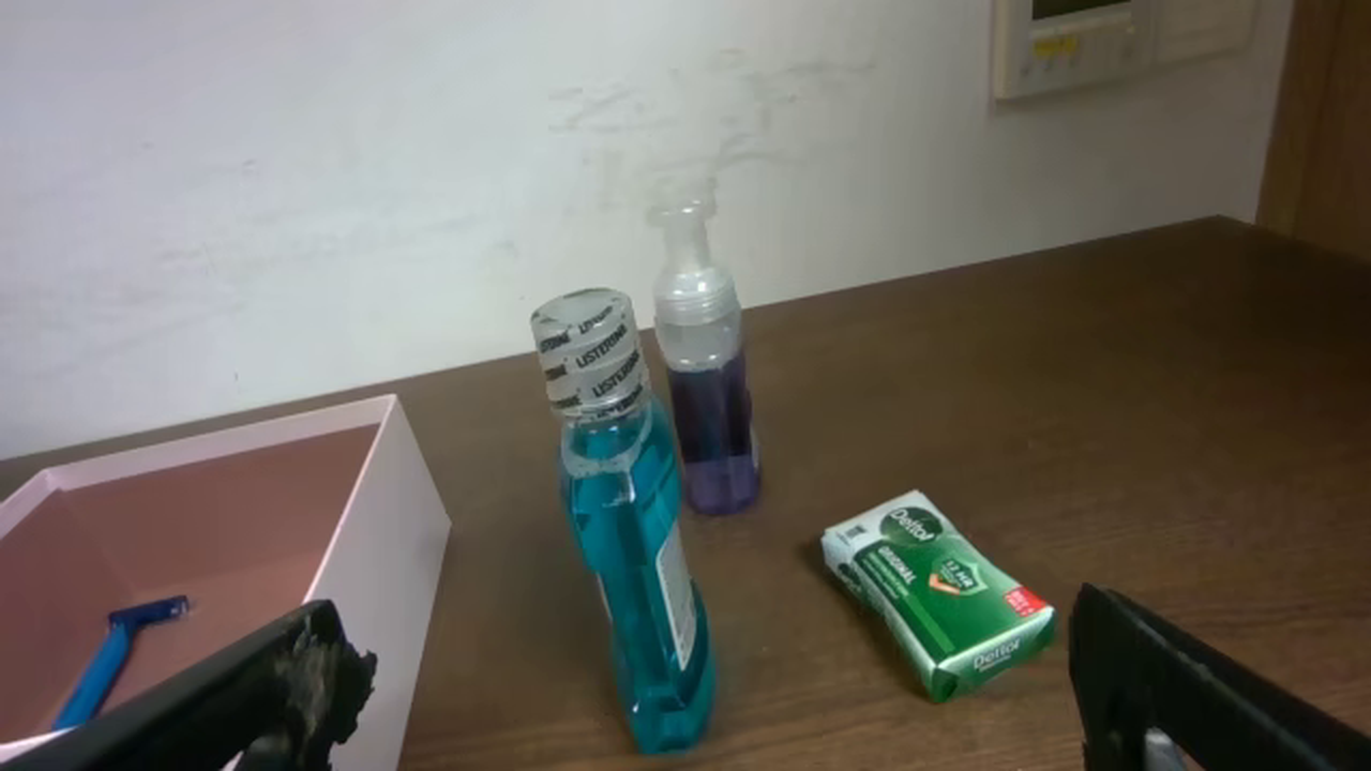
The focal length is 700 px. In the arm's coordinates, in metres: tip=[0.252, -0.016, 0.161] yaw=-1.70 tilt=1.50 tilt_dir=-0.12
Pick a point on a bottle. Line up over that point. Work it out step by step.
Bottle: pixel (622, 480)
Going straight down, the gripper lands: below the picture
Error right in the picture ≈ -0.026 m
Error up in the picture ≈ 0.106 m
Picture right, in the arm's axes = (cos(yaw), sin(yaw)) = (cos(-1.70), sin(-1.70)) = (-0.129, -0.992)
Picture up, in the arm's axes = (-sin(yaw), cos(yaw)) = (0.992, -0.129)
Move = error right · picture right + error up · picture up = -0.026 · (-0.129, -0.992) + 0.106 · (0.992, -0.129) = (0.109, 0.012) m
Target = tip + move = (0.252, -0.016) + (0.109, 0.012) = (0.361, -0.004) m
Distance to move = √(0.109² + 0.012²) = 0.110 m
Lined up to begin with (within 0.02 m)? 0.110 ≥ 0.02, so no
